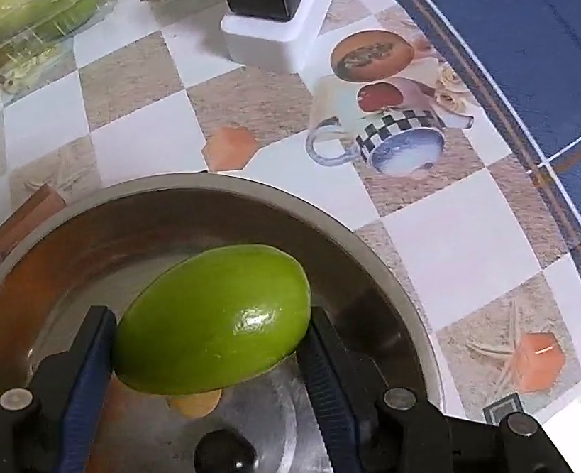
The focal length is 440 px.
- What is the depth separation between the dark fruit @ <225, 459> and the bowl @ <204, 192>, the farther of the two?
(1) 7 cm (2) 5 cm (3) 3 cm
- (3)
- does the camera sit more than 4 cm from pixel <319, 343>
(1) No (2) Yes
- (2)
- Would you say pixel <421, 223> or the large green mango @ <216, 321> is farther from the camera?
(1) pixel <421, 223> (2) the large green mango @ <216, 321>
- (1)
